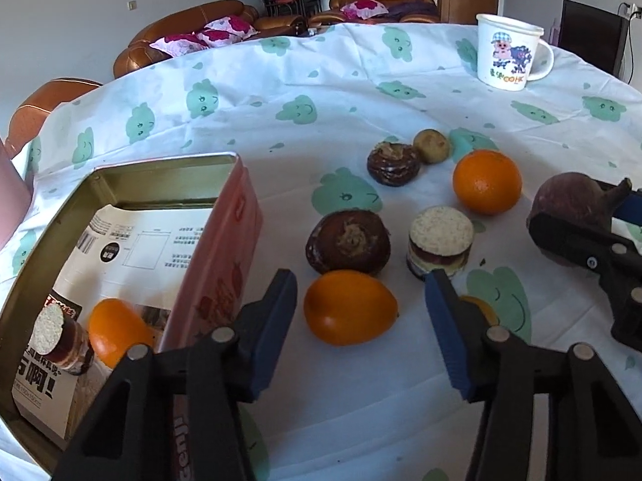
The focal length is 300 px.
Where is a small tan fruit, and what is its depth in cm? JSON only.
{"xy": [431, 145], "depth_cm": 22.2}
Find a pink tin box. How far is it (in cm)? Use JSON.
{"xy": [221, 258], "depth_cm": 13.0}
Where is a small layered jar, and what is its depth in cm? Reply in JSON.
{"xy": [440, 239], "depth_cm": 14.0}
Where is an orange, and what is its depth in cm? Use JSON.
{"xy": [348, 307], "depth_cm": 11.6}
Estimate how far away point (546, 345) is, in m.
0.12
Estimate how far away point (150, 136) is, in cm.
29.4
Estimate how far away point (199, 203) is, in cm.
19.9
